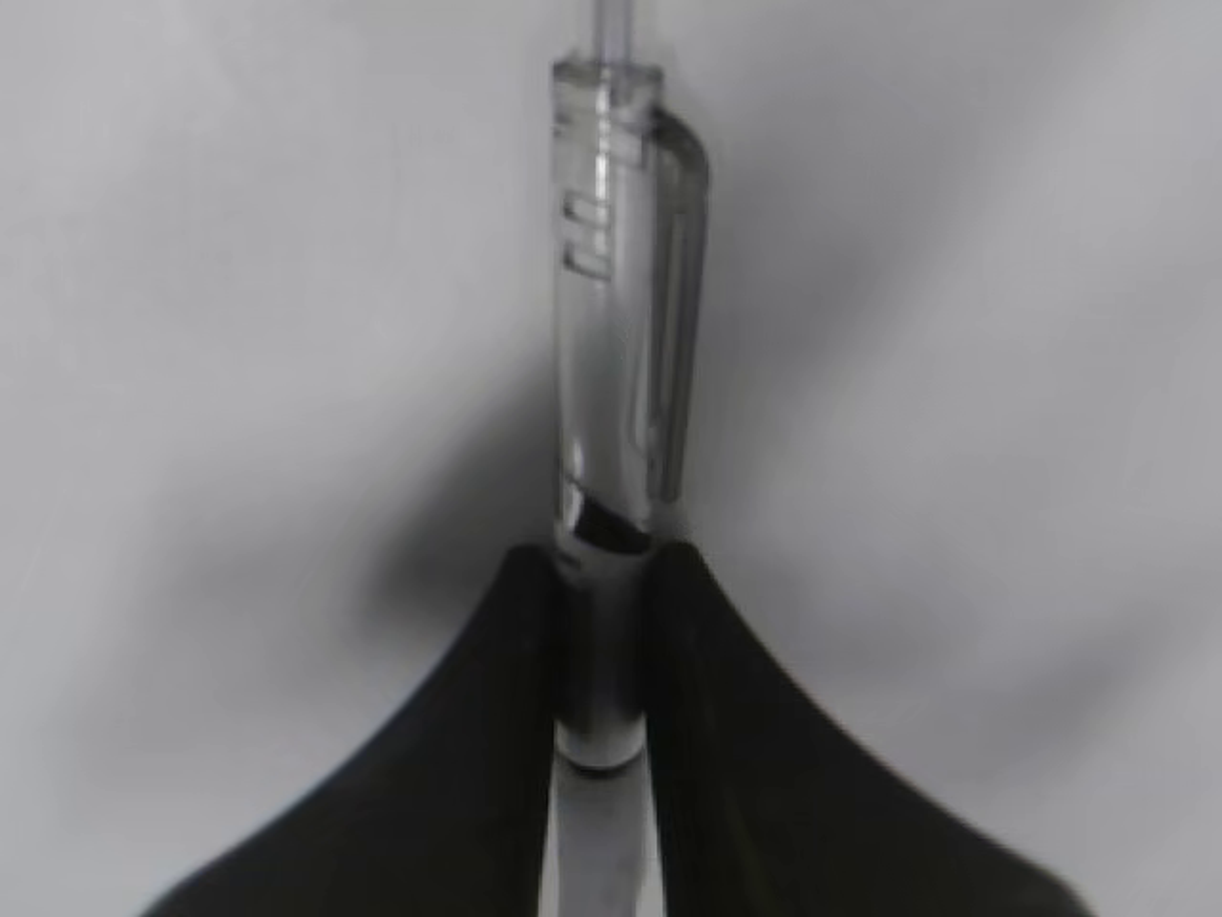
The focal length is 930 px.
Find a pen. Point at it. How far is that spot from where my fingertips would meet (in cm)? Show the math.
Where the fingertips would meet: at (606, 619), depth ≈ 12.1 cm
Pen: at (631, 167), depth ≈ 9.4 cm
Forward = object depth - fingertip depth = 9.4 - 12.1 = -2.7 cm
Right of the fingertips ≈ 0.3 cm
Down from the fingertips ≈ -5.1 cm
Straight-line distance = √(forward² + right² + down²) = √((-2.7)² + 0.3² + (-5.1)²) = 5.8 cm
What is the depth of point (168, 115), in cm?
9.2
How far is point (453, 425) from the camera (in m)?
0.11
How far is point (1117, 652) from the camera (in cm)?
13.0
